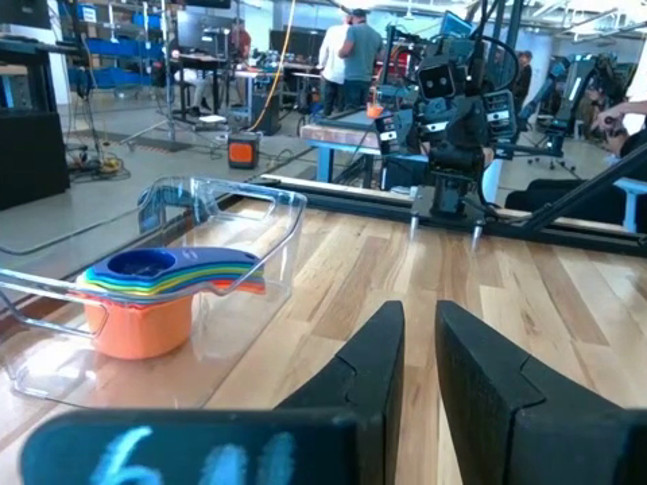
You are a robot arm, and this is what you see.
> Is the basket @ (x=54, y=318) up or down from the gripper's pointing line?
Down
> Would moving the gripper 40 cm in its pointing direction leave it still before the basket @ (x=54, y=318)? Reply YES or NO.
NO
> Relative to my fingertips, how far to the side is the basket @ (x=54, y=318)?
Left 12.3 in
